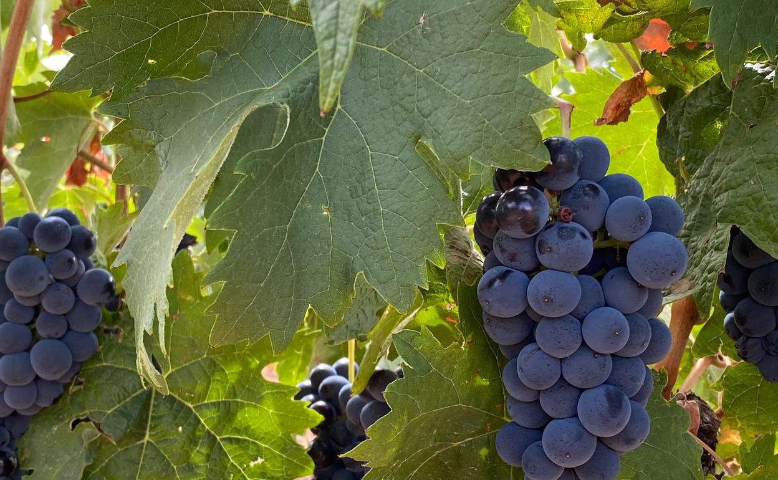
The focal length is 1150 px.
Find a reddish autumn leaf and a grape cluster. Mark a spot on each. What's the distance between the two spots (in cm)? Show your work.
Reddish autumn leaf: pixel (623, 100), depth ≈ 38.2 cm
Grape cluster: pixel (341, 416), depth ≈ 42.5 cm
Offset across the image ≈ 14.6 cm
Depth offset = 42.5 − 38.2 = 4.3 cm
Total distance = √(offset across the image² + depth offset²) = √(14.6² + 4.3²) = 15.2 cm
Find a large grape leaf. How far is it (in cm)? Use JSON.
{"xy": [479, 414], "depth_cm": 34.4}
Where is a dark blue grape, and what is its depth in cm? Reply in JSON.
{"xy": [656, 260], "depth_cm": 30.6}
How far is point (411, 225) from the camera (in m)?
0.326
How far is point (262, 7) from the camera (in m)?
0.343
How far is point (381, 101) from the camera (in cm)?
32.7
